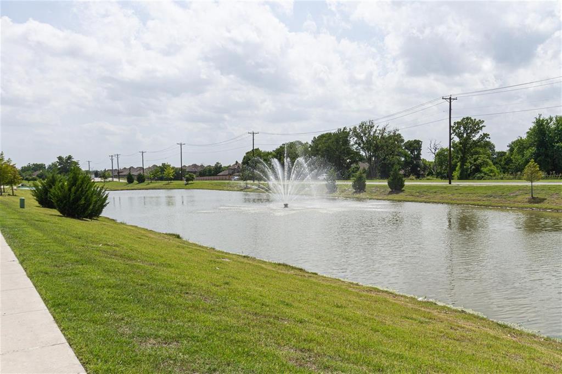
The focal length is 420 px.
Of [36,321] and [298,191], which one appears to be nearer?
[36,321]

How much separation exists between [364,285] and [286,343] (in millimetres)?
7785

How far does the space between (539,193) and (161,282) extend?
138ft

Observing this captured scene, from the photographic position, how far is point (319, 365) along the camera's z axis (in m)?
5.57

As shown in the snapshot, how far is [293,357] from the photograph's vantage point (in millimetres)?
5742

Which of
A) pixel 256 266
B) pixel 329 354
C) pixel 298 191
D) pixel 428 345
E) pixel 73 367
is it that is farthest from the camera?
pixel 298 191

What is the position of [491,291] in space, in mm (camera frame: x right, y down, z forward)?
(6530, 3244, 12883)

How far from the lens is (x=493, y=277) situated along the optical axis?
47.3ft

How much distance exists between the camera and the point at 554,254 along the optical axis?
714 inches

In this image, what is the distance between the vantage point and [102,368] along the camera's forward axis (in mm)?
4953

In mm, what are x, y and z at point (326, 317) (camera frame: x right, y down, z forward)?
(891, 2536, 8078)

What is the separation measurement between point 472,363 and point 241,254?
43.6 ft

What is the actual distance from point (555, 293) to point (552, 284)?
1069 mm

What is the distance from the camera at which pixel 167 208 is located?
4775 cm

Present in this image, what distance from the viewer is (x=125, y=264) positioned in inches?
412

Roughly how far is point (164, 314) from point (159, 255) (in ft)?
20.8

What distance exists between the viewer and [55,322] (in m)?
6.21

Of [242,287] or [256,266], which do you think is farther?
[256,266]

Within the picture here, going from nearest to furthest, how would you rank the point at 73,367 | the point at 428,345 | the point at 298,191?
the point at 73,367 < the point at 428,345 < the point at 298,191

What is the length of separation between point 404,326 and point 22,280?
25.6ft

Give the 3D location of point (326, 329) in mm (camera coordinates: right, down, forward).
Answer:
(792, 2461, 7176)

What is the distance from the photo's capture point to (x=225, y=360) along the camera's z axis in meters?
5.39
